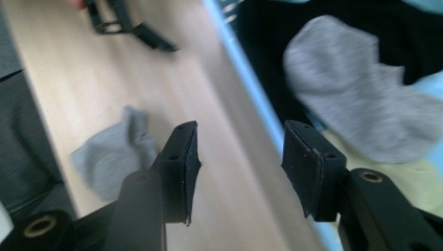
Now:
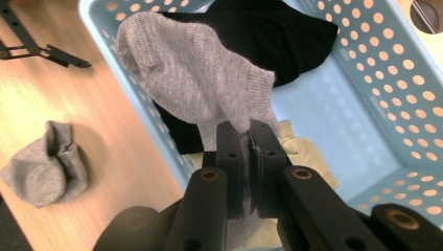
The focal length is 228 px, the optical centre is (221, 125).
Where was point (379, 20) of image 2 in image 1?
out of view
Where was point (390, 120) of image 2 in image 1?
out of view
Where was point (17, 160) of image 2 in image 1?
[93, 143]
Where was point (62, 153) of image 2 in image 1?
[139, 141]
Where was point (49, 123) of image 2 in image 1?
[127, 109]
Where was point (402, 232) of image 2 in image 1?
on the gripper
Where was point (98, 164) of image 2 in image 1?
hidden
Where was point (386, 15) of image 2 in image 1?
out of view
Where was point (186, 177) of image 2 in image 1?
hidden
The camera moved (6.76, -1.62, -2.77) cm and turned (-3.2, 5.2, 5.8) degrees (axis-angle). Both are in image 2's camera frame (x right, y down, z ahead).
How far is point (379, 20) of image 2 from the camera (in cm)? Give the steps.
Same point in image 1: out of view, so can't triangulate
Depth by eye ≈ 19.1 cm
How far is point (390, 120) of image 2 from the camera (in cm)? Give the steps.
Same point in image 1: out of view, so can't triangulate
Depth by eye ≈ 23.6 cm
